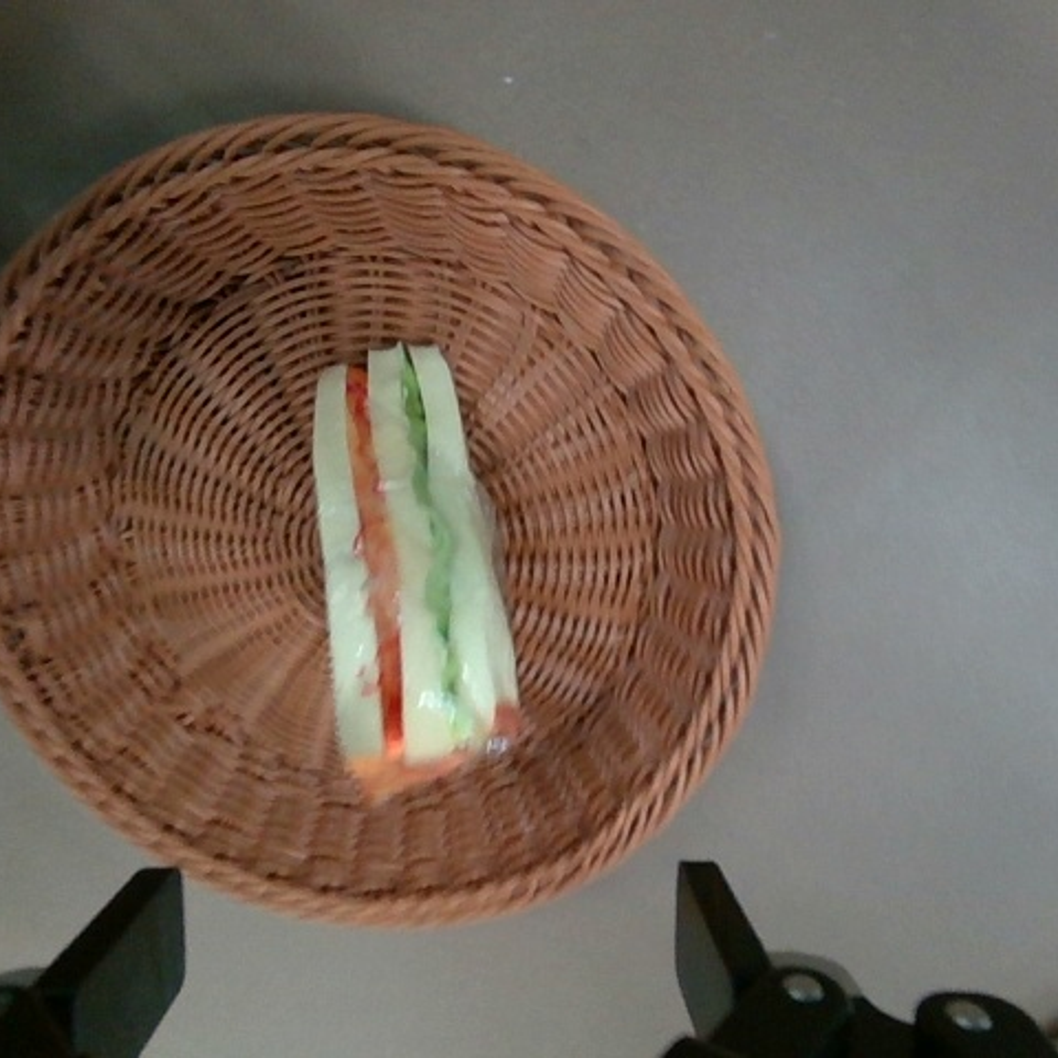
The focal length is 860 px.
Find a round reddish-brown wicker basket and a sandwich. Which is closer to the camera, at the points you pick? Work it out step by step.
Round reddish-brown wicker basket: pixel (106, 441), depth ≈ 31.7 cm
Sandwich: pixel (415, 578), depth ≈ 27.3 cm
Depths: 27.3 < 31.7
Closer to the camera: sandwich
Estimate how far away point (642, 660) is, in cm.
33.7
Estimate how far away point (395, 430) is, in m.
0.286
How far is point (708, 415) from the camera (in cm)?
27.3
